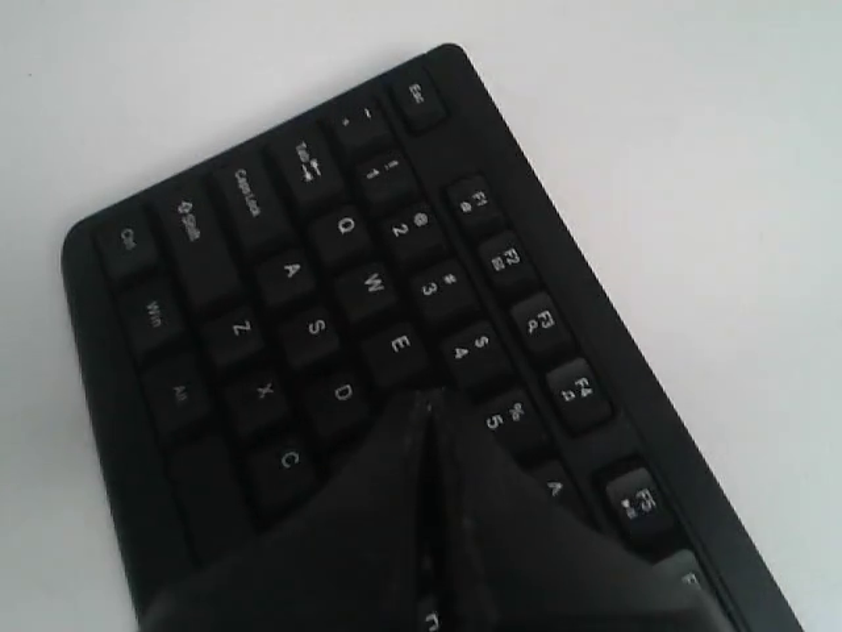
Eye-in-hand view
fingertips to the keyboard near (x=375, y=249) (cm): 7.7
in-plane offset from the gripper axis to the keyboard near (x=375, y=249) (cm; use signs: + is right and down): (-1.3, -2.1)
